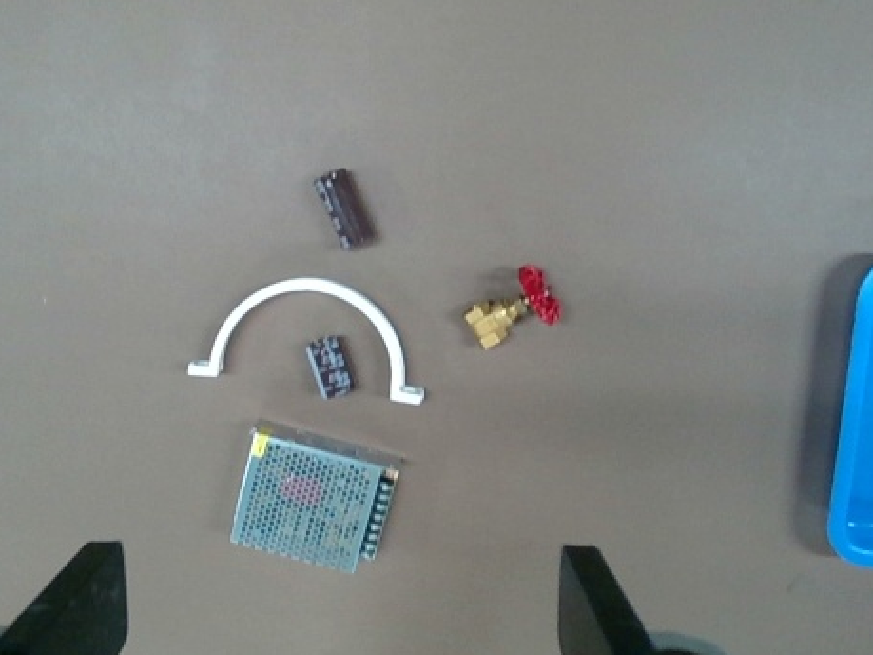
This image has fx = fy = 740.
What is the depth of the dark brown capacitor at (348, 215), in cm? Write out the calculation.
Physical span ~ 6.6 cm
Opposite edges: (329, 171), (362, 246)
Span in pixels = sqrt((362 - 329)**2 + (246 - 171)**2) = 82 px
Distance = focal length * physical span / span in pixels = 740 * 6.6 / 82 = 59.6 cm
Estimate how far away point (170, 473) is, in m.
0.66
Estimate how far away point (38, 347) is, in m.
0.65
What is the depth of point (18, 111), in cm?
62.1
